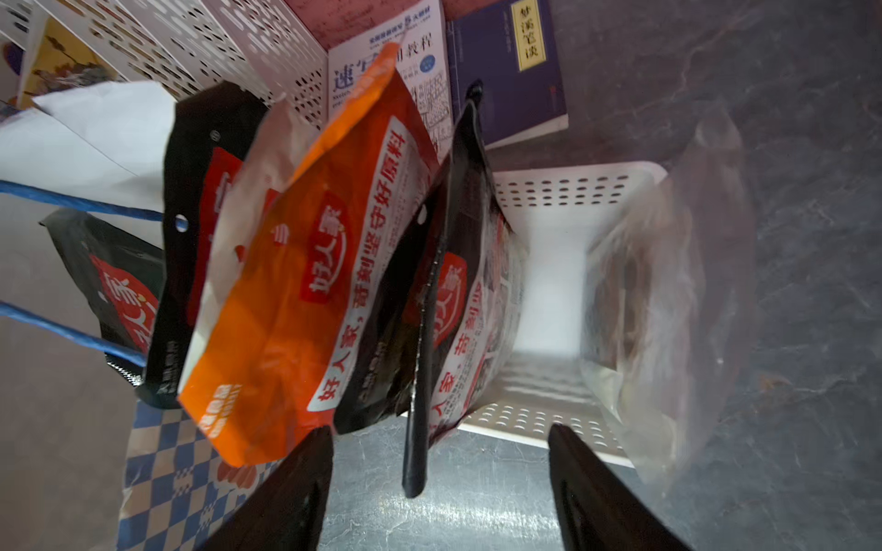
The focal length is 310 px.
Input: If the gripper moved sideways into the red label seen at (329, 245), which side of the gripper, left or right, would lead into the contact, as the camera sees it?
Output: left
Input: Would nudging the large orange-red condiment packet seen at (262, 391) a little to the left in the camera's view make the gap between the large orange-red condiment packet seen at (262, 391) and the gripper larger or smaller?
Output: larger
